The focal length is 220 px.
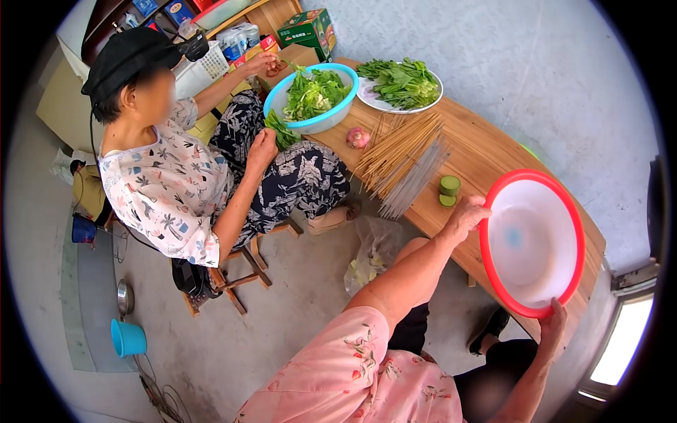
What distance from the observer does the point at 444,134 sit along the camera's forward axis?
626 mm

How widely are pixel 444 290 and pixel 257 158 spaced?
0.79 meters

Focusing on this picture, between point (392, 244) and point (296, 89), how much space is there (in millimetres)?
688

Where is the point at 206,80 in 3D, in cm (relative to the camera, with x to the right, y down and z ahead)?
(-57.3, -58.6, 72.1)

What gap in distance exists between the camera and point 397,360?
0.970 feet

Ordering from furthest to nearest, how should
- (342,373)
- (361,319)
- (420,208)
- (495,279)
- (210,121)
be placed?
(210,121) → (420,208) → (495,279) → (361,319) → (342,373)

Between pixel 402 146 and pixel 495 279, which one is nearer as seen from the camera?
pixel 495 279

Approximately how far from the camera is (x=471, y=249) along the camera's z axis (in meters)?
0.49

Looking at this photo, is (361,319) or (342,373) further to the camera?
(361,319)

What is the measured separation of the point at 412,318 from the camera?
36.4cm

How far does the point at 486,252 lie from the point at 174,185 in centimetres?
69.8

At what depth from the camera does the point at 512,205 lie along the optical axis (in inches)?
18.12

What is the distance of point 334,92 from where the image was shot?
0.74 m

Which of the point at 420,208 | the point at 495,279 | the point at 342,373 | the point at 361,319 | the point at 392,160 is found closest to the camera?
the point at 342,373

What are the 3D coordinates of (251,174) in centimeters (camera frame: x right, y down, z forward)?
(-20.1, -8.8, 49.8)

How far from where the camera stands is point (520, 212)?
1.499ft

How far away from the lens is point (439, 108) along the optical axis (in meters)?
0.66

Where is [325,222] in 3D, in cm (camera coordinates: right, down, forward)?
(-3.3, 4.8, 87.3)

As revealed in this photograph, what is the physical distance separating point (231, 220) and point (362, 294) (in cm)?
34.6

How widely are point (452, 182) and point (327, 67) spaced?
66.9cm

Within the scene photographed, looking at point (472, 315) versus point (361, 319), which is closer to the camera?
point (361, 319)

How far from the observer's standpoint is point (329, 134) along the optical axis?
74.6 centimetres

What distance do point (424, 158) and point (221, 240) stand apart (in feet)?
2.00
